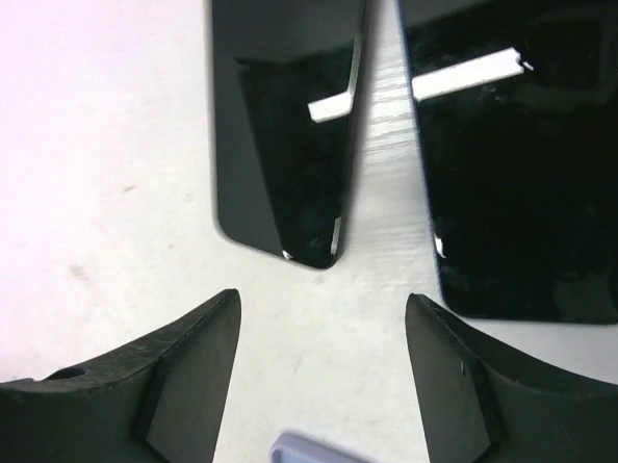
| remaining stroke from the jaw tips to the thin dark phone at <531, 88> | 4.2 cm |
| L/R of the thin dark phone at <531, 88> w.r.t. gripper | right |
